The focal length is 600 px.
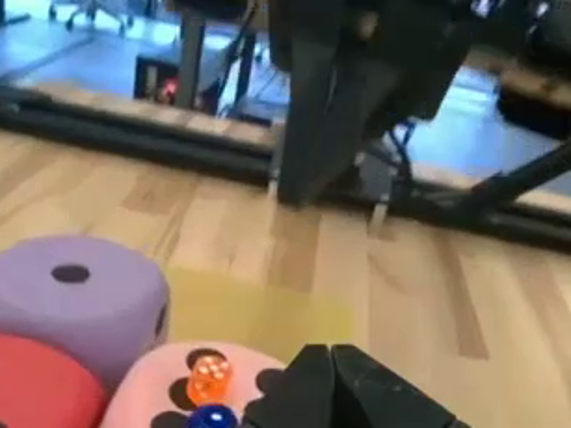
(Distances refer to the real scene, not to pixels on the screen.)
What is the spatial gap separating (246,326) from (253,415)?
0.331 meters

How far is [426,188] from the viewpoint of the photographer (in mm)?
632

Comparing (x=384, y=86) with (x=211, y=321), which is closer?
(x=384, y=86)

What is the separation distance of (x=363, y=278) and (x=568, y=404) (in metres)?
0.175

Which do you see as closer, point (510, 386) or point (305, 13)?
point (305, 13)

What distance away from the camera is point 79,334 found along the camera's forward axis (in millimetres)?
244

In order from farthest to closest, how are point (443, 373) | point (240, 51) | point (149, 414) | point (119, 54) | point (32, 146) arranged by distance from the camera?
1. point (119, 54)
2. point (240, 51)
3. point (32, 146)
4. point (443, 373)
5. point (149, 414)

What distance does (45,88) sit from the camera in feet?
2.354

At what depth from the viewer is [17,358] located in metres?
0.218

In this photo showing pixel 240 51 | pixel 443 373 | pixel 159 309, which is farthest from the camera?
pixel 240 51

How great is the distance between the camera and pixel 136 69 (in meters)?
2.419

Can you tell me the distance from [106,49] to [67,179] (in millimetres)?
3920

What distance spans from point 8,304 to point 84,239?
63 millimetres

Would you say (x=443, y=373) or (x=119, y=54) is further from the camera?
(x=119, y=54)

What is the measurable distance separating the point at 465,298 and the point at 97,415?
1.155 feet

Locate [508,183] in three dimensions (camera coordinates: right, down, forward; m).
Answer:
(0.217, -0.029, 0.592)

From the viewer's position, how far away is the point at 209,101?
2.288 m

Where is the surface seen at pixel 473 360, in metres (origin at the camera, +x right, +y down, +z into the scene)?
(0.131, 0.102, 0.415)

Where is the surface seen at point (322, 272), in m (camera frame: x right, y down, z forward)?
(0.030, 0.048, 0.486)

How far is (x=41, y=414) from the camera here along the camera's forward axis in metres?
0.198

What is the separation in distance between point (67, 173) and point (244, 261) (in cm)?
19.9

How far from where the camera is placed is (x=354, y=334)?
16.37 inches

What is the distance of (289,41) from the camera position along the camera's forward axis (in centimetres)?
22.6
